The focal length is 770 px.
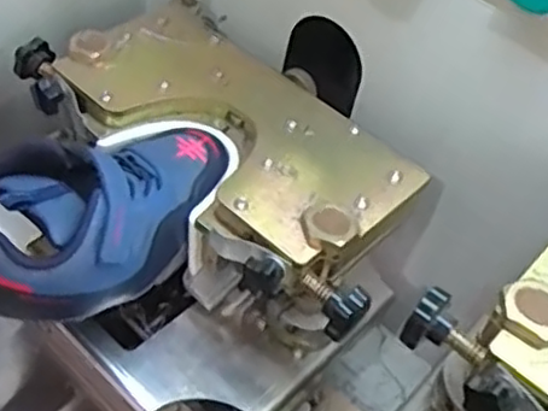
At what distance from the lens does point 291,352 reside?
22.60 inches

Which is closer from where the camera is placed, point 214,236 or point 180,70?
point 214,236

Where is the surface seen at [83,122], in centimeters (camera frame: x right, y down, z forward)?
(-14.4, -6.3, 57.5)

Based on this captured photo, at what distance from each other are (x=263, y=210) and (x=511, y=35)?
20.4 centimetres

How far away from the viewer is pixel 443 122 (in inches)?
23.87

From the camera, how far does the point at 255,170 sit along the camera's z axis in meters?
0.550

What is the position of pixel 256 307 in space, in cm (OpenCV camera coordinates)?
(-1.4, 7.4, 58.1)

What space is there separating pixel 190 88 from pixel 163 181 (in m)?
0.099

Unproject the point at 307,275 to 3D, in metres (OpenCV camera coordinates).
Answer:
(0.021, 0.044, 0.512)

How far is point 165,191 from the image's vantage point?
53.1cm

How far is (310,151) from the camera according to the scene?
1.891 ft

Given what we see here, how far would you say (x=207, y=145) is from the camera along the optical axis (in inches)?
22.58

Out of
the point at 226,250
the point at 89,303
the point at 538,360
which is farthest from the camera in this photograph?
the point at 226,250

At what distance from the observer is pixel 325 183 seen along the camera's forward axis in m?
0.561

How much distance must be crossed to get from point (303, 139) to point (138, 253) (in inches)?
6.25

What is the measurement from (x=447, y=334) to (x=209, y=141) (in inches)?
8.96

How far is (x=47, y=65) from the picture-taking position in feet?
1.986

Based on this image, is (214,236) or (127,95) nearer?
(214,236)

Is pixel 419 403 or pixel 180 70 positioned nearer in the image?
pixel 419 403

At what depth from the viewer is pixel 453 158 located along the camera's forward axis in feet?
2.036

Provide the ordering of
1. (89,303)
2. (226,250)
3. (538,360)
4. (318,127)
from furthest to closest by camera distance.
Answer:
(318,127) > (226,250) > (89,303) > (538,360)

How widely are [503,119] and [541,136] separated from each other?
0.091ft

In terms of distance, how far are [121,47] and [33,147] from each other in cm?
17.1
